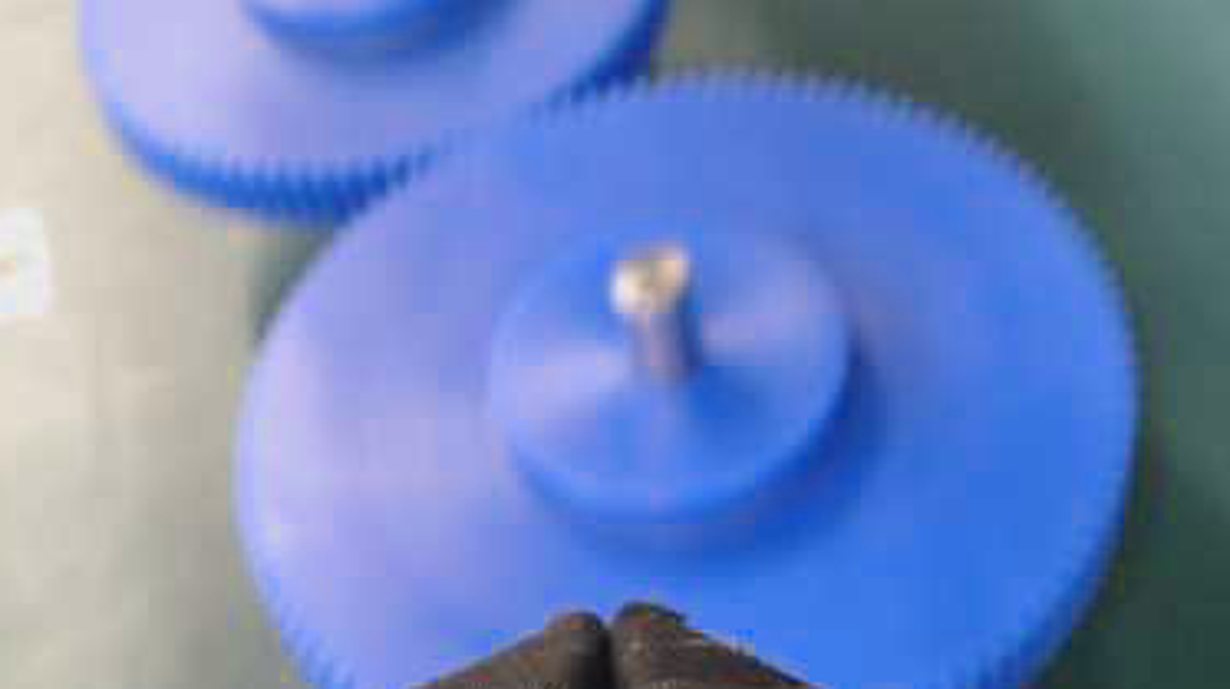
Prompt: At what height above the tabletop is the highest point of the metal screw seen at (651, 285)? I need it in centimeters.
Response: 8.1 centimetres

